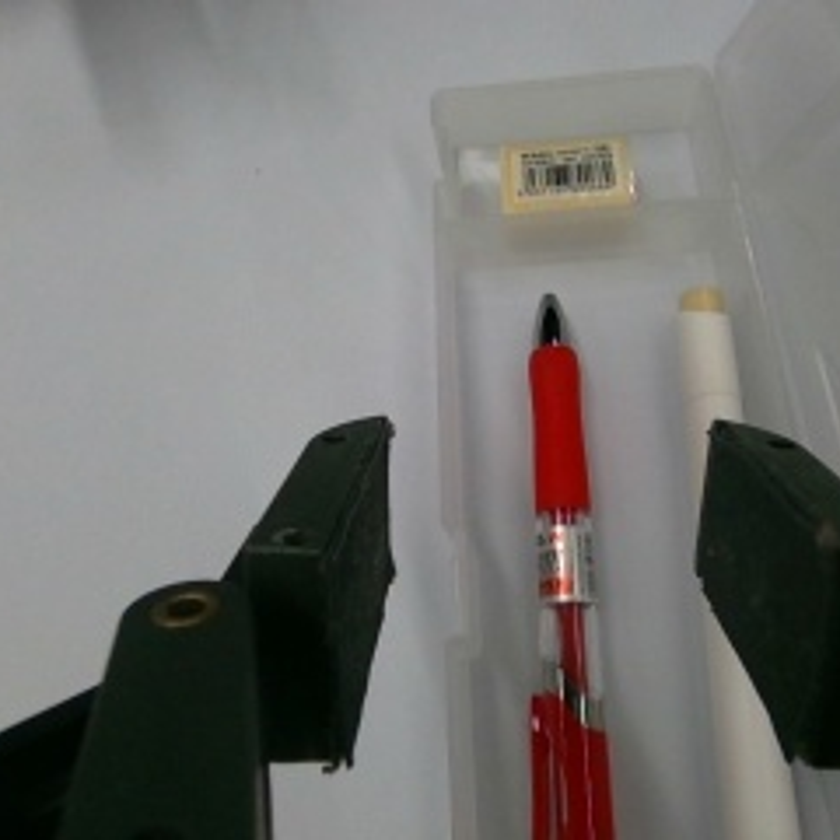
(1) I want to know how far the red pen at x=568, y=736 is from the barcoded eraser at x=561, y=173. In inches, please.
Solution: Looks like 5.1 in.
(2) The barcoded eraser and the red pen: which is further from the camera?
Solution: the barcoded eraser
